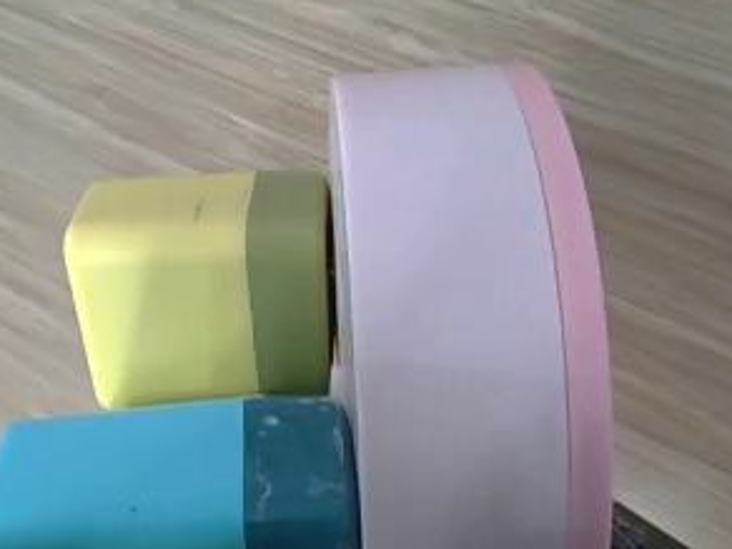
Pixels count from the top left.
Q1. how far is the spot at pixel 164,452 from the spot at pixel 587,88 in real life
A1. Around 15.9 cm.

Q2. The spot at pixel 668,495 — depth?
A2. Around 22.7 cm.

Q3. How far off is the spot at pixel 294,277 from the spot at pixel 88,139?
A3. Around 16.8 cm.

